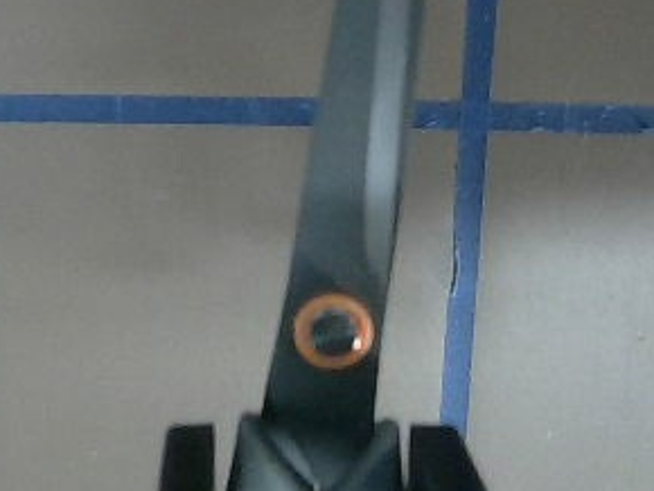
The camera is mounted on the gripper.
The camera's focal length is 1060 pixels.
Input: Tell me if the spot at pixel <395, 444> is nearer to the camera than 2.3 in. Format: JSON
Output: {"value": false}
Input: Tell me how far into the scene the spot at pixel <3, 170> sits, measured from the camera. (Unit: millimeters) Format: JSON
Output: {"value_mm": 352}
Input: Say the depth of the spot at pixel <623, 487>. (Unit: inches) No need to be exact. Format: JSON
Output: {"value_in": 16}
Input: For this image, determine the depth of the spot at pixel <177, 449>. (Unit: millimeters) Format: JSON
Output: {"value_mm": 145}
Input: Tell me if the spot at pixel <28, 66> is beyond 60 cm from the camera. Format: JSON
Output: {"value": false}
